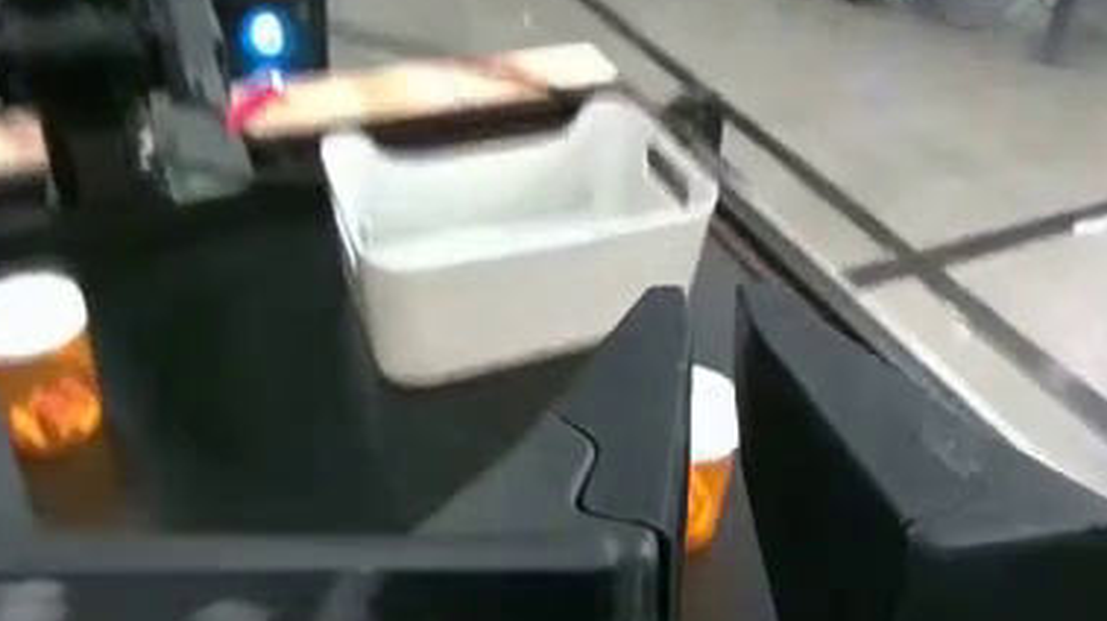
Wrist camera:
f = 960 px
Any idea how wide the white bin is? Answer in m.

0.199

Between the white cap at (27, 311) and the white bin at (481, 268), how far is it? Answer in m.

0.199

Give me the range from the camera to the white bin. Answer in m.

0.460

